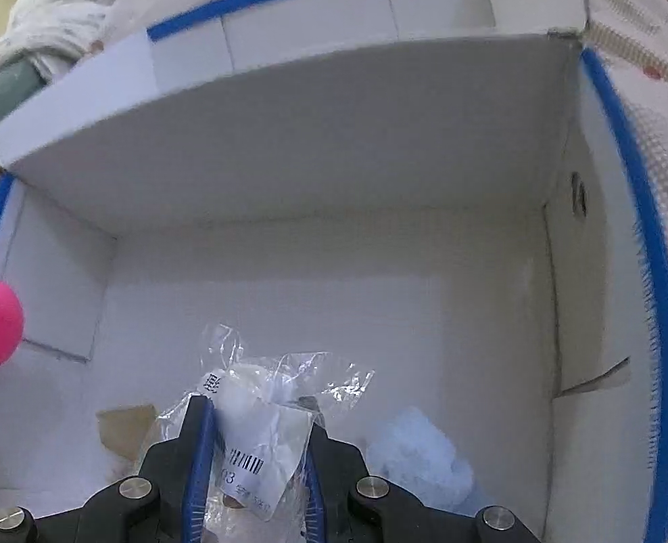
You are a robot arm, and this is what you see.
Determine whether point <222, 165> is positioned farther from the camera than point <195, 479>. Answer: Yes.
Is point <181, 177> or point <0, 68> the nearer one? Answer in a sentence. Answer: The closer one is point <181, 177>.
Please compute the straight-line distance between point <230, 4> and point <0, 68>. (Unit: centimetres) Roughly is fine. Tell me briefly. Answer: Straight line: 43 centimetres.
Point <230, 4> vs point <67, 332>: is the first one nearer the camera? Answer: No.
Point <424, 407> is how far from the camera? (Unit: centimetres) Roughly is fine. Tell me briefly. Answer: 21 centimetres or so.
